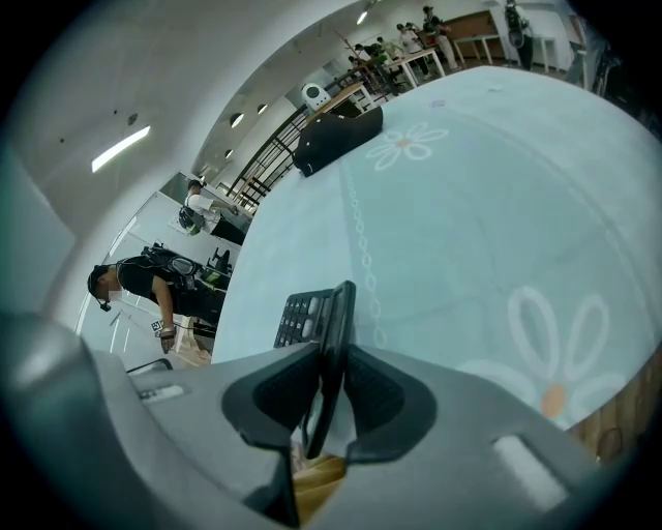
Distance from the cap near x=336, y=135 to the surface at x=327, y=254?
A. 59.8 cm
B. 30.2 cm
B. 30.2 cm
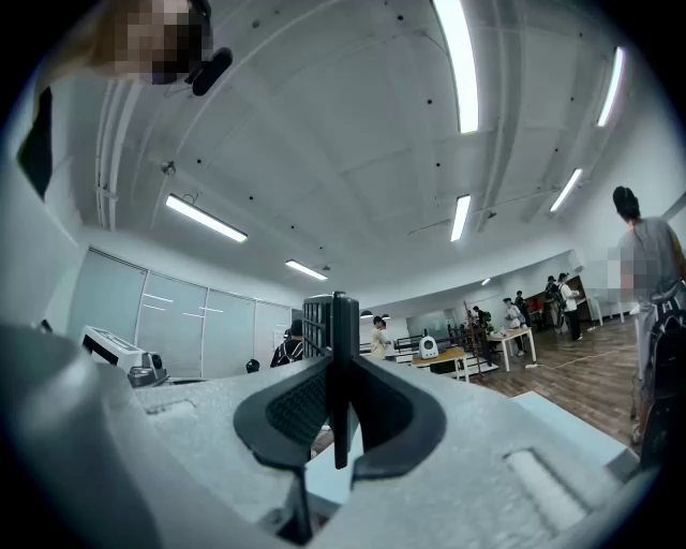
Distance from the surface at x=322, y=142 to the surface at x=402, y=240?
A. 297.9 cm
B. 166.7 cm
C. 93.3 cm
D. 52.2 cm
A. 297.9 cm
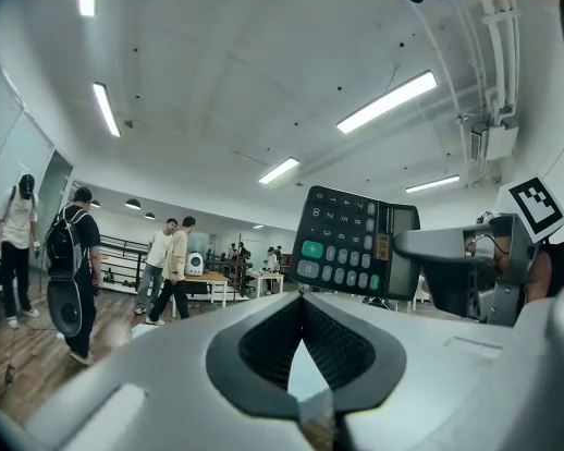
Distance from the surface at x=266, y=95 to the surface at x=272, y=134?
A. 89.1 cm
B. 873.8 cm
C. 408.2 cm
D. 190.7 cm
A. 89.1 cm
